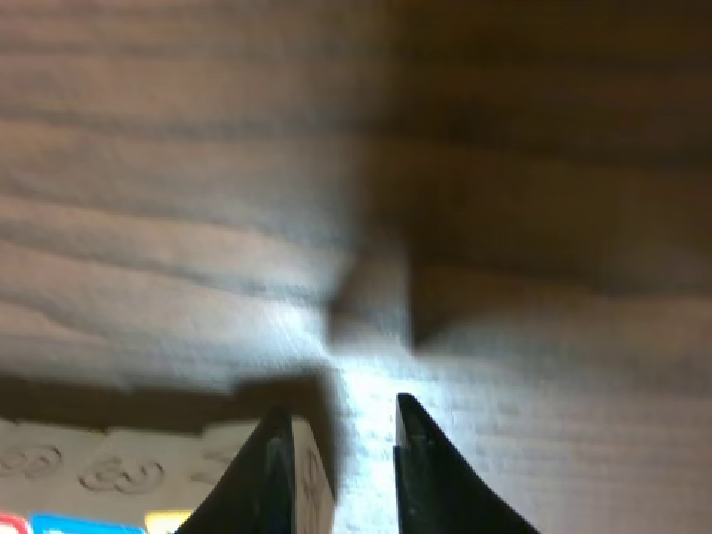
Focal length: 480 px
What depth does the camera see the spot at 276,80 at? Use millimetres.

96 mm.

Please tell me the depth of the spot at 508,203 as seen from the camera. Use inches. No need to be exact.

4 in.

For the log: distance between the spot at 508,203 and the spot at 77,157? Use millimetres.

96 mm.

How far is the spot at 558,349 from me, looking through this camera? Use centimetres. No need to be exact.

11 cm.

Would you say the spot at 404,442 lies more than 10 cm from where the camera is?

Nope.

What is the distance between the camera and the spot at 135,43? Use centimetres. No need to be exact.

10 cm.

